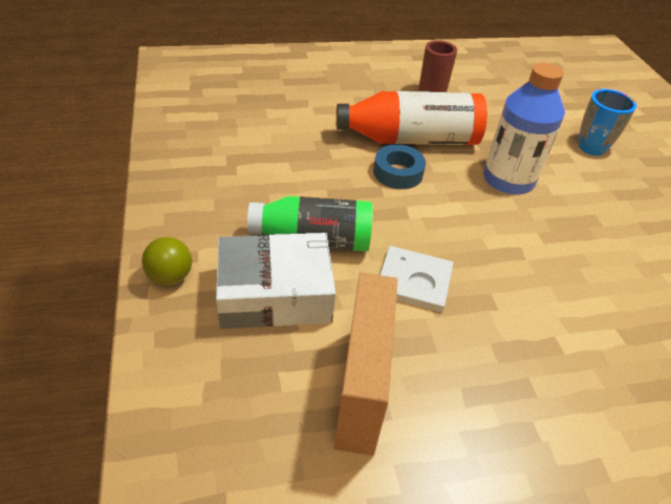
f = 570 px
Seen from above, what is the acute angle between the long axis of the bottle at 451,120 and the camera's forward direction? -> 82 degrees
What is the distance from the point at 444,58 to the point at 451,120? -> 4 inches
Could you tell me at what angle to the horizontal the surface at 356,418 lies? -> 90 degrees
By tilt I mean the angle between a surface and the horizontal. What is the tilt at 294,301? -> 90 degrees
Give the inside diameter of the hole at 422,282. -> 1 inch
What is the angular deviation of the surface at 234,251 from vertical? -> 90 degrees
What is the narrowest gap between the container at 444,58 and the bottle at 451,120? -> 2 inches
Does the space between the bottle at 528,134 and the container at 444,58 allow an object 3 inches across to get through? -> yes
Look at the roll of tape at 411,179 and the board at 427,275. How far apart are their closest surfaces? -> 4 inches
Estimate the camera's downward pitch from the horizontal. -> 46 degrees
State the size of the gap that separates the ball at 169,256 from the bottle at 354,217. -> 2 inches
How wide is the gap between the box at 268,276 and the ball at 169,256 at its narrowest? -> 1 inch
